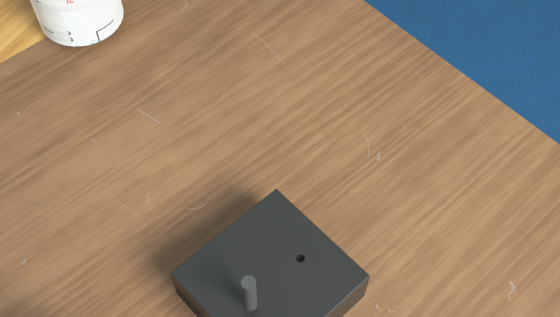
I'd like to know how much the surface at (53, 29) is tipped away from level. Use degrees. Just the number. 90
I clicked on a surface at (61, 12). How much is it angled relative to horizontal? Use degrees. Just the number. 90
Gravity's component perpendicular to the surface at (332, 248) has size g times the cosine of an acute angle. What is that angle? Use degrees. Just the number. 0
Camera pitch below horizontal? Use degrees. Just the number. 57
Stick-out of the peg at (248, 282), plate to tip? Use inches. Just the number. 1.0
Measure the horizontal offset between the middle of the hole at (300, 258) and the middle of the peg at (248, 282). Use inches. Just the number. 1.3
